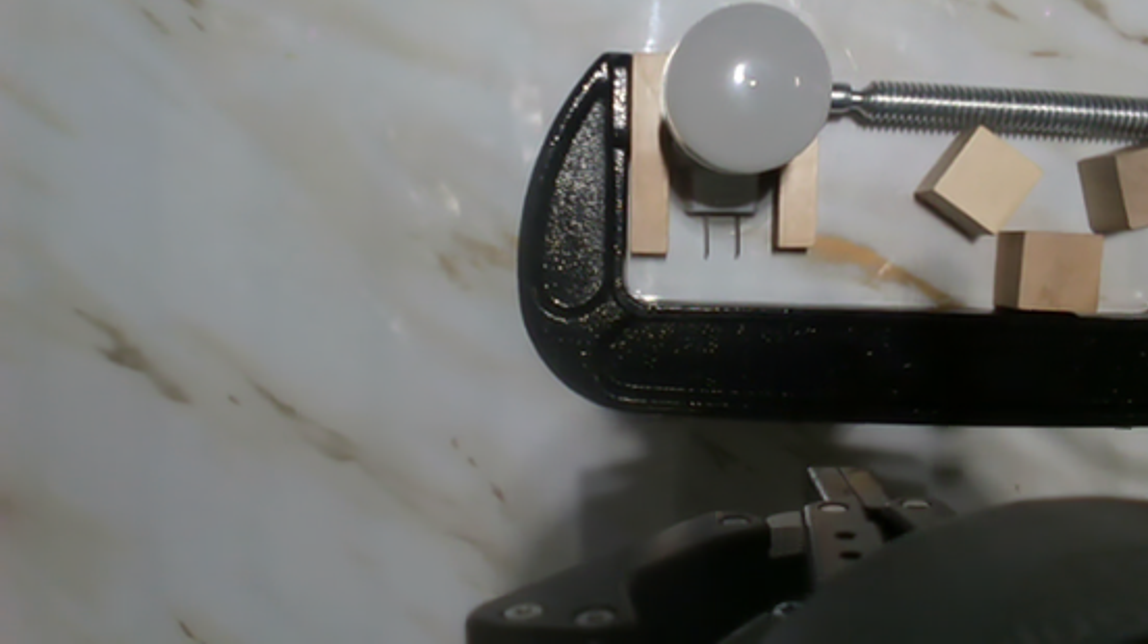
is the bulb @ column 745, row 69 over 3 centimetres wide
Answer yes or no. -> Yes
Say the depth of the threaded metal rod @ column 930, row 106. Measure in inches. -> Depth: 14.2 inches.
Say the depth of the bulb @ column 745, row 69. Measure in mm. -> Depth: 268 millimetres.
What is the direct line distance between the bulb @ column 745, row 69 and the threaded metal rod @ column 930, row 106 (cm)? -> My estimate is 12.2 centimetres.
